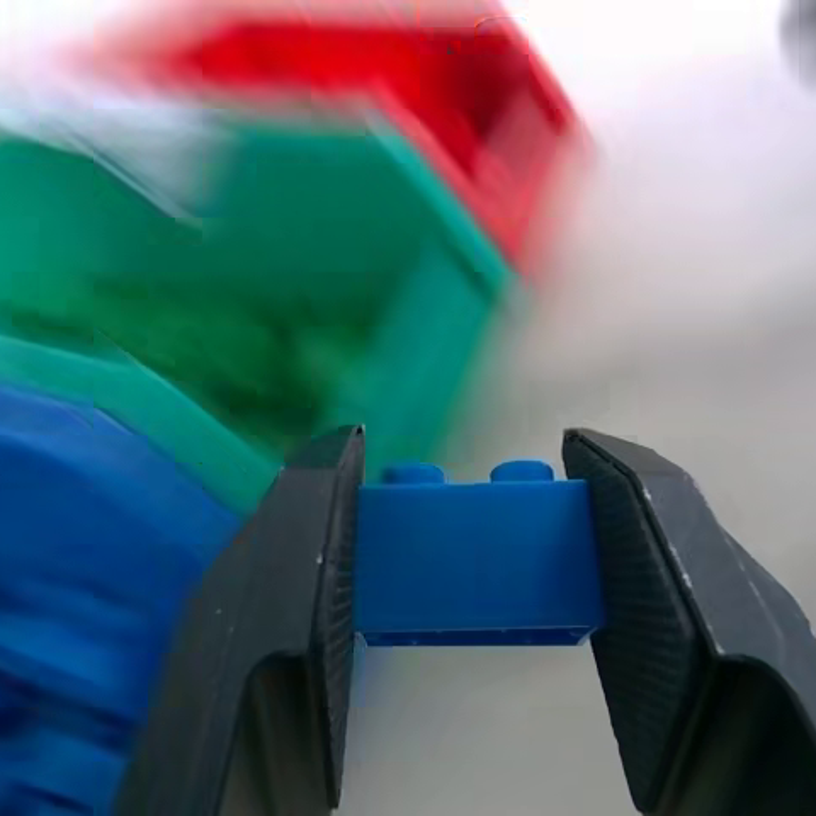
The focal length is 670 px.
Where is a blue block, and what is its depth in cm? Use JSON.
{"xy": [463, 565], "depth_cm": 8.8}
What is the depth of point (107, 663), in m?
0.136
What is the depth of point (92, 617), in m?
0.137
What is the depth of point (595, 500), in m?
0.088
